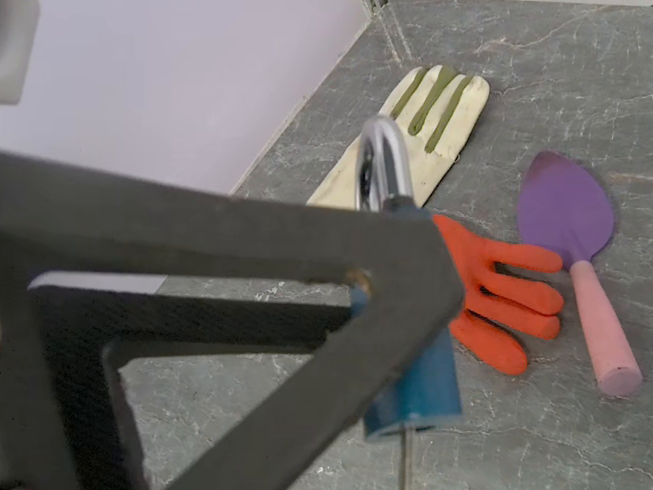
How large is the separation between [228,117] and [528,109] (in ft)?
1.212

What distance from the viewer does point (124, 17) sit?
59.2cm

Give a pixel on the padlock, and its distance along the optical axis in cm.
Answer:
(419,387), 7.9 cm

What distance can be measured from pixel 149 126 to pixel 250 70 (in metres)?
0.146

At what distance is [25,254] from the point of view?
0.069 meters

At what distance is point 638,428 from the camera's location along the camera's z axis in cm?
28.9

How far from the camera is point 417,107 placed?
556 millimetres

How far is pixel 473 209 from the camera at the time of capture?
0.455m

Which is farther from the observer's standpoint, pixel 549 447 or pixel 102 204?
pixel 549 447

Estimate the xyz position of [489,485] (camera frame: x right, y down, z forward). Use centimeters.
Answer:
(11.0, 15.2, 31.7)

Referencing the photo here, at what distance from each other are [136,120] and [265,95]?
0.548 feet

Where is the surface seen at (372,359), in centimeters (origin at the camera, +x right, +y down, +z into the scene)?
(0.7, 1.6, 7.2)

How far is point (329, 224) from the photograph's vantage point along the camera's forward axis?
79 millimetres

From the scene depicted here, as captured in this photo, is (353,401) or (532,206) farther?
(532,206)

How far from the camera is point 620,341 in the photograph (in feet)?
0.966

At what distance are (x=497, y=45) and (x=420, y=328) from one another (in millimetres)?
565

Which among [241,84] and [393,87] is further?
[241,84]

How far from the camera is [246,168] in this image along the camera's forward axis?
0.708 m
